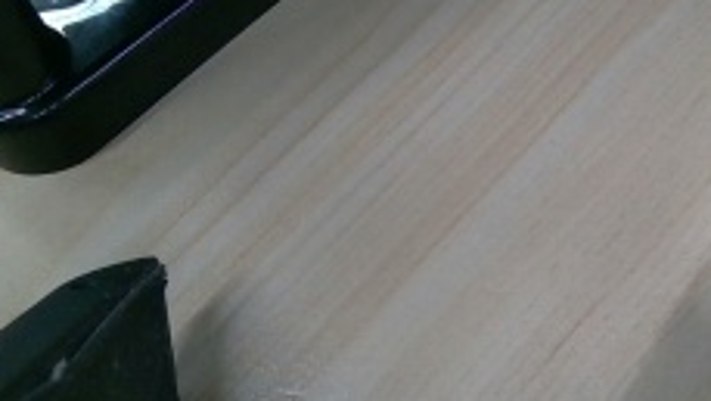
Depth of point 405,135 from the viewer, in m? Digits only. 0.120
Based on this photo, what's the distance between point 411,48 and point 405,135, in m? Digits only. 0.020
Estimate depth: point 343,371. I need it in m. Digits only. 0.099
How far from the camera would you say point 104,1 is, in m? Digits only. 0.122
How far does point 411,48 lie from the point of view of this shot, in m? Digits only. 0.130
